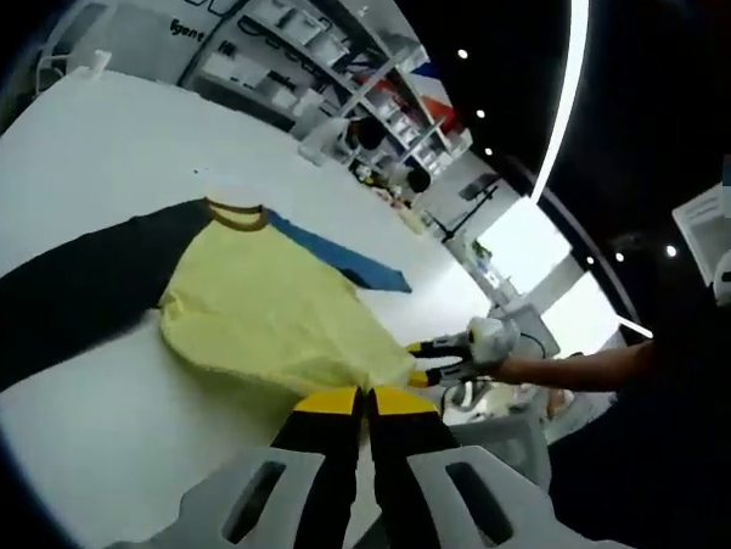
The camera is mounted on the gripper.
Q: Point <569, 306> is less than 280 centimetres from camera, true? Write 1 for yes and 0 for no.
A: 0
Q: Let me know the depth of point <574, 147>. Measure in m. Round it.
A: 2.35 metres
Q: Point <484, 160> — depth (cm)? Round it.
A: 507 centimetres
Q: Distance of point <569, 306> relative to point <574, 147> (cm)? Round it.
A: 363 centimetres
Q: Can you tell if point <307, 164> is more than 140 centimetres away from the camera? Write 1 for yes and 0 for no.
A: 0
